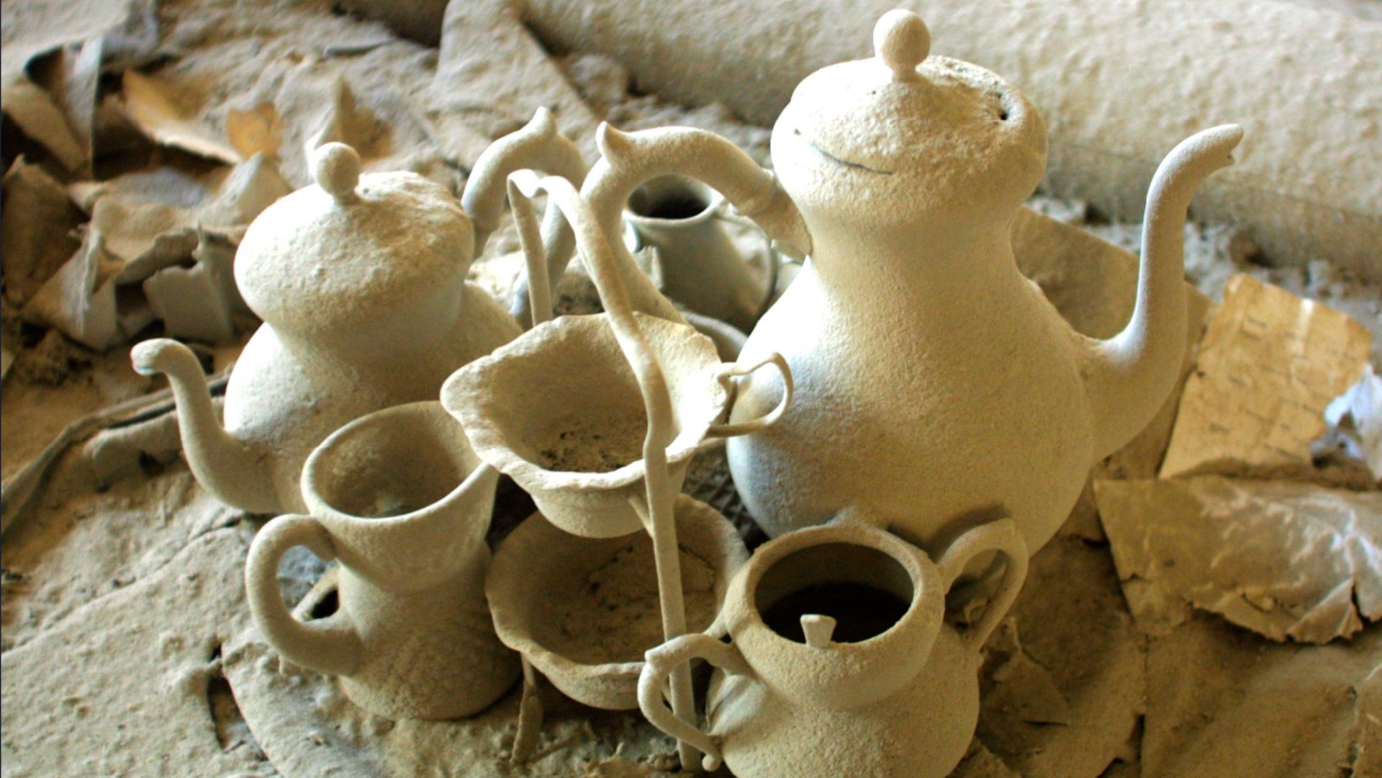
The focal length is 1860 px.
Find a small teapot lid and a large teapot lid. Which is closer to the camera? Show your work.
Small teapot lid: at (351, 248), depth ≈ 82.8 cm
Large teapot lid: at (908, 132), depth ≈ 74.4 cm
Comparison: 74.4 < 82.8
Closer to the camera: large teapot lid
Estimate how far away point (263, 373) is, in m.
0.878
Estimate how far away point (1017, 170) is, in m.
0.746
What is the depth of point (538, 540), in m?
0.866
